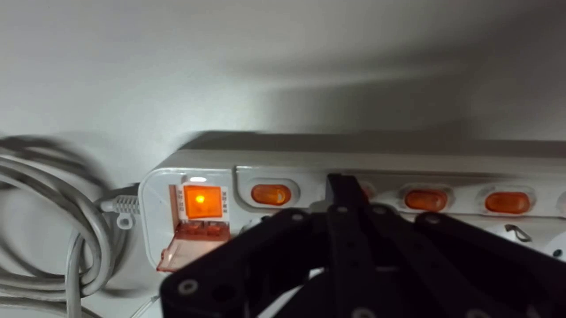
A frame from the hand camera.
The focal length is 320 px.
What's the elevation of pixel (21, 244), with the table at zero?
Approx. 0.0 inches.
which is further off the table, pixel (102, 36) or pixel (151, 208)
Pixel (151, 208).
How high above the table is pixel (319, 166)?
Approx. 1.4 inches.
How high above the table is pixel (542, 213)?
Approx. 1.5 inches.
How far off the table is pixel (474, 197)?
Approx. 1.5 inches.
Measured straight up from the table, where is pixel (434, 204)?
Approx. 1.6 inches.
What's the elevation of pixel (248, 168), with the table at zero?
Approx. 1.4 inches.
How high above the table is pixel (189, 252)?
Approx. 2.0 inches.
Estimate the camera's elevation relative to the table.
Approx. 7.9 inches.
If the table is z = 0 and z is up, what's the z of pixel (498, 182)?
Approx. 1.5 inches.
